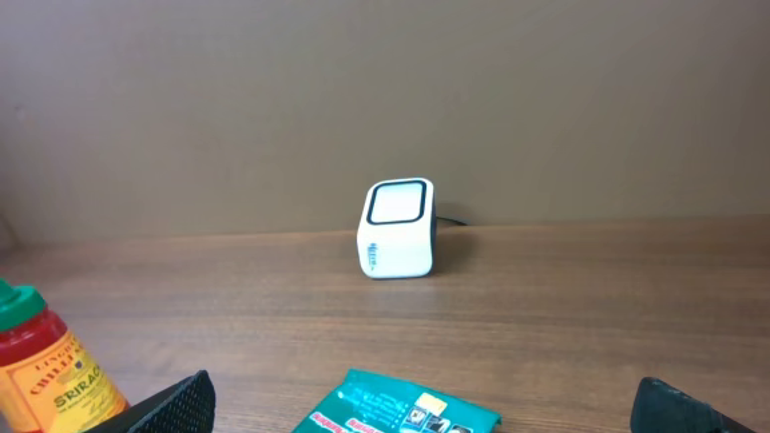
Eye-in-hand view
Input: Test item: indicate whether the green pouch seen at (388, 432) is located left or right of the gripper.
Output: Confirmed: left.
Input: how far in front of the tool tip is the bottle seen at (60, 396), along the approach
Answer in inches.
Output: 5.2 inches.
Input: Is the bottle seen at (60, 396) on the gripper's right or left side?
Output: Left, I think.
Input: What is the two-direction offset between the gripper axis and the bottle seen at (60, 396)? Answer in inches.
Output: It's 9.0 inches left and 5.2 inches down.
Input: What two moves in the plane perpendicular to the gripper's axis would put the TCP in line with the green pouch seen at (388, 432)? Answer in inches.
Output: You'd move 1.0 inches left and 6.8 inches down.
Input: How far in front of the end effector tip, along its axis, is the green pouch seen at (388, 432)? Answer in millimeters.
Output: I'd say 143 millimeters.
